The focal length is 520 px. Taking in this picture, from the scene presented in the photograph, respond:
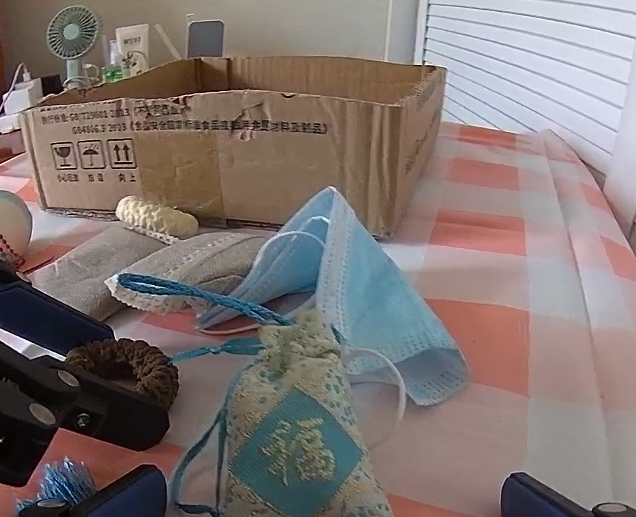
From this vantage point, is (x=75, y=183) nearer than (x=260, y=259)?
No

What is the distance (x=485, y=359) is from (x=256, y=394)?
0.100 meters

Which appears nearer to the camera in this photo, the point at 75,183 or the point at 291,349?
the point at 291,349

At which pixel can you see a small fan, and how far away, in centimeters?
(73,38), 79.7 centimeters

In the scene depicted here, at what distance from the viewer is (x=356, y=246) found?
0.212 m

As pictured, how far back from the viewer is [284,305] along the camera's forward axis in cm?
22.2

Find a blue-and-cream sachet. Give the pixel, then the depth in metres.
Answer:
(301, 455), 0.122 metres

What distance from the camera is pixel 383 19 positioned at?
3.368ft

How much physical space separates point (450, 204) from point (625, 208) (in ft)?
0.572

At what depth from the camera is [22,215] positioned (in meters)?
0.265

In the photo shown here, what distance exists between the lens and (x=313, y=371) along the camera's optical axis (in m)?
0.141

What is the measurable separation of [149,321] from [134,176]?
0.116 metres

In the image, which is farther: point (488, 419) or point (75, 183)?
point (75, 183)

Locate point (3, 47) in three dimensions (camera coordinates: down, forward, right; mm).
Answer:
(-489, 924, -675)

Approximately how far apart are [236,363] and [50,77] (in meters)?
0.952

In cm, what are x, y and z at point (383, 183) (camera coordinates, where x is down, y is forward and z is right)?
(-3.8, 25.9, 3.2)

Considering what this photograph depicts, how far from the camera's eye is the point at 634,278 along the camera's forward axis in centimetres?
25.3

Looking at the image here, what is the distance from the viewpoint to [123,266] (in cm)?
23.3

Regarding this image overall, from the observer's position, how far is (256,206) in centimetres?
28.5
